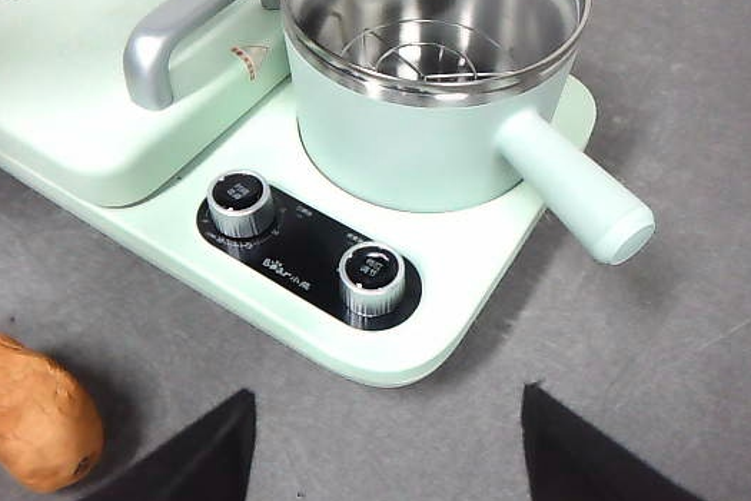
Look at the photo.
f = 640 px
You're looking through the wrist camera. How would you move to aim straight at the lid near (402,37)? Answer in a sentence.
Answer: Relative to where the gripper currently aims, the lid near (402,37) lies 0.009 m right and 0.052 m up.
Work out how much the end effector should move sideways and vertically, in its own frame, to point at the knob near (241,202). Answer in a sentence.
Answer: The in-plane displacement from the gripper axis to the knob near (241,202) amounts to 0.077 m left and 0.025 m down.
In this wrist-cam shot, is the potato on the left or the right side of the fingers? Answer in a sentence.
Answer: To line up with the potato, the gripper must shift left.
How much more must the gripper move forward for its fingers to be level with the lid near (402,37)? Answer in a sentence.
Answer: The forward offset of the lid near (402,37) from the gripper's fingertips along the tool axis is 0.312 m.
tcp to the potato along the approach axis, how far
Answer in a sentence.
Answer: The axial distance from the jaws to the potato is 0.155 m.
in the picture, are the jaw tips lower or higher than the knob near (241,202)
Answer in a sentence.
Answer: In the picture, the jaw tips appear lower than the knob near (241,202).
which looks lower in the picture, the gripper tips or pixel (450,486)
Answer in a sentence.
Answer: In the picture, pixel (450,486) appears lower than the gripper tips.
